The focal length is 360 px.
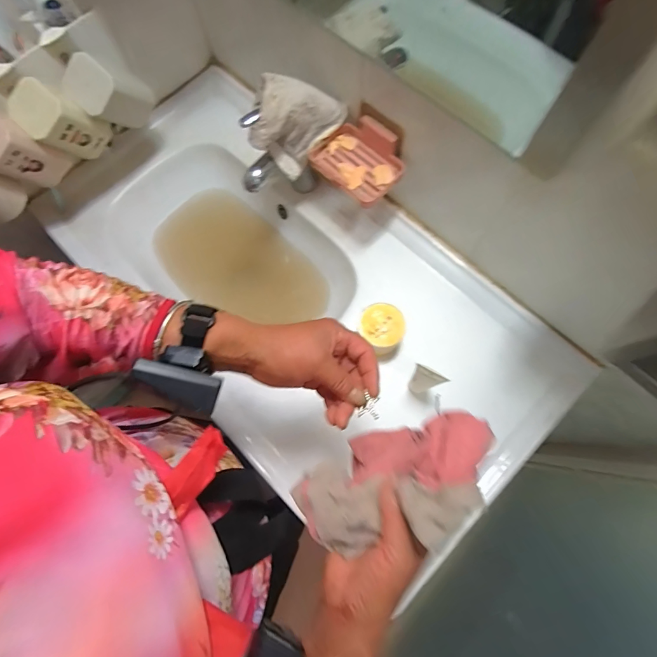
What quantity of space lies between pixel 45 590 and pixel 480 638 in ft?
2.44

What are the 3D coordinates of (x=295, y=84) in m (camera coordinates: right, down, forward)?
(-0.045, -0.327, 0.490)

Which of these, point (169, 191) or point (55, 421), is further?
point (169, 191)

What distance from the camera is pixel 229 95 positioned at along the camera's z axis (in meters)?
0.72

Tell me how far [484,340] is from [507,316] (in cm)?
5.1

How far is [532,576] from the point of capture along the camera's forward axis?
2.294 feet

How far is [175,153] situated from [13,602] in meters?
0.74

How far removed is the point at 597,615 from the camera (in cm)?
58.3

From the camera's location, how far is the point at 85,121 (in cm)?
52.2

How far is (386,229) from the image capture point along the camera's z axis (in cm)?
63.3

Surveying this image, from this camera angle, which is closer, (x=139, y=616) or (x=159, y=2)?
(x=139, y=616)

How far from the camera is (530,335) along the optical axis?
1.842 ft

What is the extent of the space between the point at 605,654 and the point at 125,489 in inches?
28.21

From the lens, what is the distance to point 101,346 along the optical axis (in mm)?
302

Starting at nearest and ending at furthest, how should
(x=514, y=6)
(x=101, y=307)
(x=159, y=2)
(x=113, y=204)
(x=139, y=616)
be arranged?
(x=139, y=616) → (x=101, y=307) → (x=159, y=2) → (x=113, y=204) → (x=514, y=6)

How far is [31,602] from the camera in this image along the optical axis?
6.27 inches

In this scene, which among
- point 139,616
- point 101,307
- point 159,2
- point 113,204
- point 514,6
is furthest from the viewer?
point 514,6

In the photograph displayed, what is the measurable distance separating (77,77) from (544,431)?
2.682 feet

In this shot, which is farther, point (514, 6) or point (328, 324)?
point (514, 6)

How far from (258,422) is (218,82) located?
66.2cm

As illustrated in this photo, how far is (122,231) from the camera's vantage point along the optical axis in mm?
694

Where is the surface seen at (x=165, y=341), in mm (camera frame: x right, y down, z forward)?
(-139, 11, 310)

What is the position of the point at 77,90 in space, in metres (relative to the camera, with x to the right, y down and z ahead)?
(-0.345, -0.328, 0.502)
